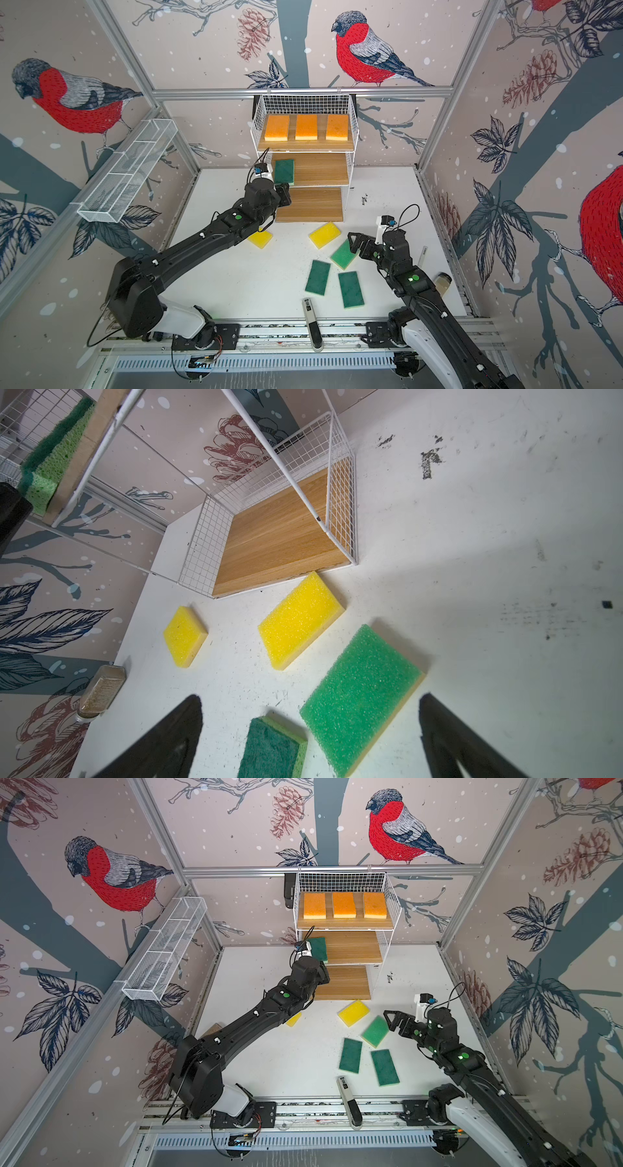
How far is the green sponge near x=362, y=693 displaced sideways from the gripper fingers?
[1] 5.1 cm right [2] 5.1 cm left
[1]

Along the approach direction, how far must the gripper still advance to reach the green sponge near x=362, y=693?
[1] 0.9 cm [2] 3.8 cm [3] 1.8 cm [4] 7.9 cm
[4]

